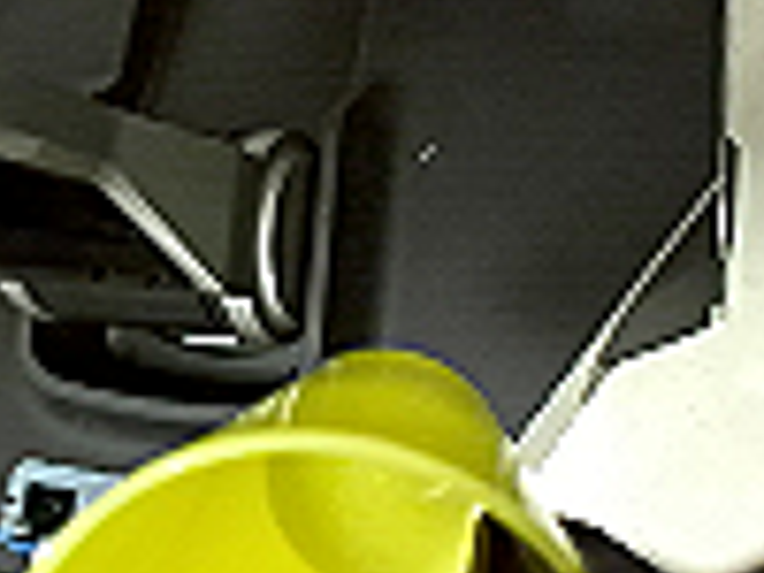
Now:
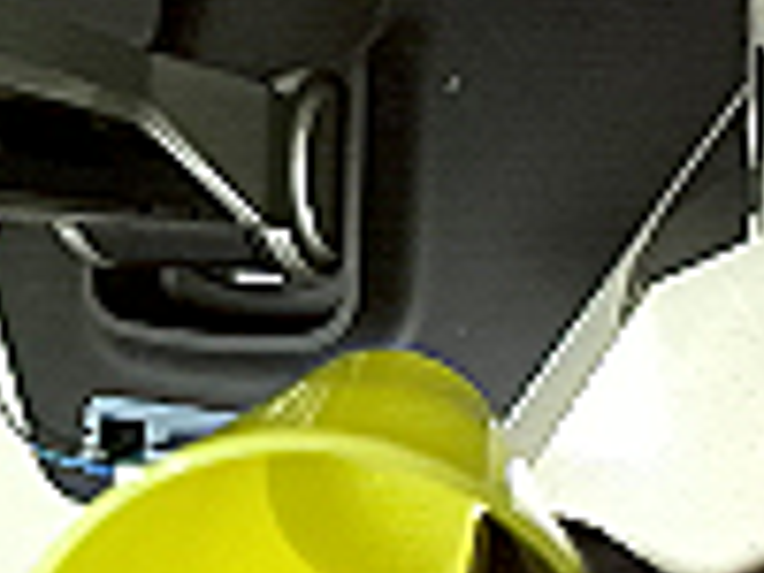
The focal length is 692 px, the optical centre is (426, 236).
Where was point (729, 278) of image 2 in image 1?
[689, 352]
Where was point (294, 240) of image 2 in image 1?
[255, 310]
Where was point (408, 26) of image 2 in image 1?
[385, 89]
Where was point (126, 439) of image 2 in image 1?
[53, 509]
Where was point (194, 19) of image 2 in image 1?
[161, 69]
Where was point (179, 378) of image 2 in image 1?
[117, 443]
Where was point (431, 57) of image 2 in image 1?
[407, 123]
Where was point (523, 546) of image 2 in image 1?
on the gripper
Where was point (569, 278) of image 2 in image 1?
[539, 360]
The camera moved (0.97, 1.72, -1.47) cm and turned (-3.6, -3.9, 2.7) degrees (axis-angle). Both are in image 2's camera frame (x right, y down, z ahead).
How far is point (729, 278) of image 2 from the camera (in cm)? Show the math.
Match in image 1: (689, 352)
Lens distortion: small
With the camera's turn undone = (689, 352) rotated by (3.6, 3.9, -2.7) degrees = (746, 297)
Parallax in y = 297 - 278 = 19 px
Pixels from centre = 297 - 236 = 61 px
Depth = (focal length * move down - pixels from centre * move ahead) / parallax = (692 * 1.72 - 61 * (-1.47)) / 19 = (1190.24 - (-89.67)) / 19 = 1279.91 / 19 = 67.4 cm
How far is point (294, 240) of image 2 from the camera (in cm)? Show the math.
Match in image 1: (255, 310)
Lens distortion: small
With the camera's turn undone = (255, 310) rotated by (3.6, 3.9, -2.7) degrees = (308, 272)
Parallax in y = 272 - 240 = 32 px
Pixels from centre = 272 - 236 = 36 px
Depth = (focal length * move down - pixels from centre * move ahead) / parallax = (692 * 1.72 - 36 * (-1.47)) / 32 = (1190.24 - (-52.92)) / 32 = 1243.16 / 32 = 38.8 cm
